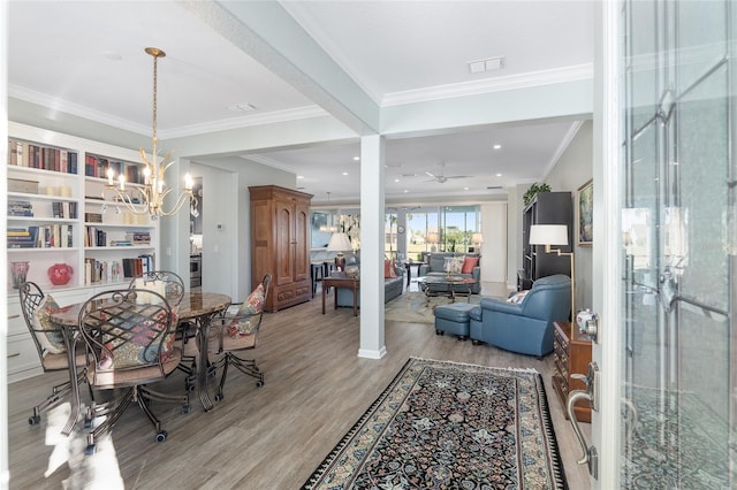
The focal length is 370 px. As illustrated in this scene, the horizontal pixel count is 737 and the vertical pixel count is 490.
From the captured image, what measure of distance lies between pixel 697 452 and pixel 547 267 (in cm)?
524

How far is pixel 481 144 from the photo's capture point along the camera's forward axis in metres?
5.96

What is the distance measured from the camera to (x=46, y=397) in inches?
124

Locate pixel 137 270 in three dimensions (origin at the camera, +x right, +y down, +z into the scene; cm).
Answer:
(-305, 34, 491)

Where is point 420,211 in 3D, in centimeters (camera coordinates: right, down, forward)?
(194, -126, 1373)

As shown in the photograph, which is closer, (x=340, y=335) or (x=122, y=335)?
(x=122, y=335)

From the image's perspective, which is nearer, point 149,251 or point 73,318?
point 73,318

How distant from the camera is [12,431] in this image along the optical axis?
2.57 metres

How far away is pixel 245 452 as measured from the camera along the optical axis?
2.32 metres

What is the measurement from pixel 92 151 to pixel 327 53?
3223mm

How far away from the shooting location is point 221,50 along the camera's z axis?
9.86 feet

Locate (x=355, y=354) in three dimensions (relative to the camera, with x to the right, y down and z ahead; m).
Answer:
(-0.15, 1.26, 4.26)

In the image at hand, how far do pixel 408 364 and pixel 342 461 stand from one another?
1.81 m

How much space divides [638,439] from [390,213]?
13457 mm

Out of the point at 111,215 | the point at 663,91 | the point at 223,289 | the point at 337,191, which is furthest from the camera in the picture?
the point at 337,191

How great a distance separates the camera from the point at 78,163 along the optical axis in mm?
4215

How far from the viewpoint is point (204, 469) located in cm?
214

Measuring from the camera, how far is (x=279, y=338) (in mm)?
4906

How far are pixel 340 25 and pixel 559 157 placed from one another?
5111 mm

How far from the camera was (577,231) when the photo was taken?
509 cm

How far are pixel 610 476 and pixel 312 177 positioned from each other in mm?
8734

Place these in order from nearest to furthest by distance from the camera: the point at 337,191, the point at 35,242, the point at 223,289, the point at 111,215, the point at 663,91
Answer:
the point at 663,91 → the point at 35,242 → the point at 111,215 → the point at 223,289 → the point at 337,191
